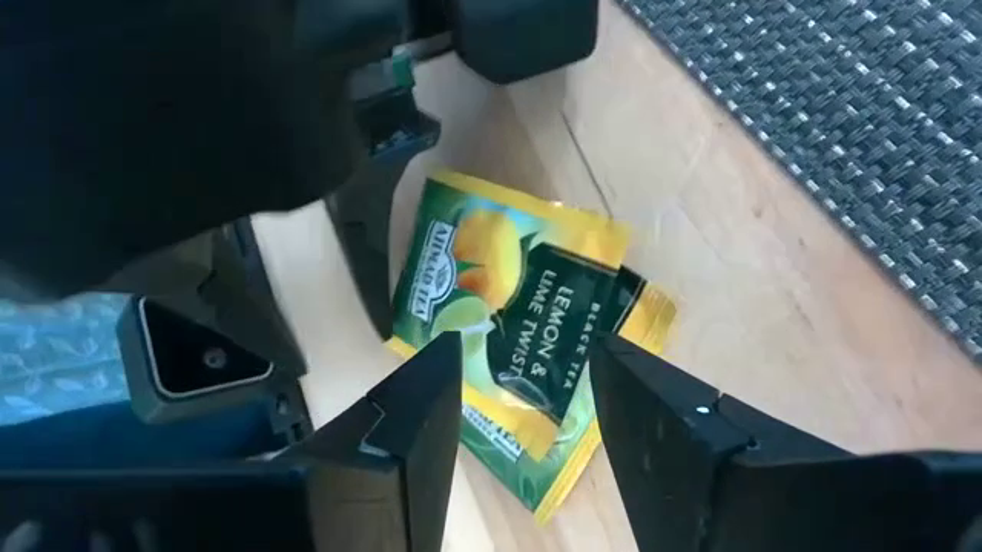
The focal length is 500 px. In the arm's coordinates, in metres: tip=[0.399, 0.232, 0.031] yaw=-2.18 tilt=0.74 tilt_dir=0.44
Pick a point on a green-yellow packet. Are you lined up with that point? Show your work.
Green-yellow packet: at (510, 273)
Spot straight below the gripper: (606, 340)
Gap right in the image ≈ -0.027 m
Gap up in the image ≈ 0.018 m
Image right, in the arm's axes = (cos(yaw), sin(yaw)) = (cos(-2.18), sin(-2.18)) = (-0.572, -0.820)
Image up, in the arm's axes = (-sin(yaw), cos(yaw)) = (0.820, -0.572)
Move = gap right × image right + gap up × image up = -0.027 × (-0.572, -0.820) + 0.018 × (0.820, -0.572) = (0.030, 0.012) m
Goal = tip + move = (0.399, 0.232) + (0.030, 0.012) = (0.429, 0.244) m
Length of the move = √(0.030² + 0.012²) = 0.032 m
Lined up (within 0.02 m)? 0.032 ≥ 0.02, so no
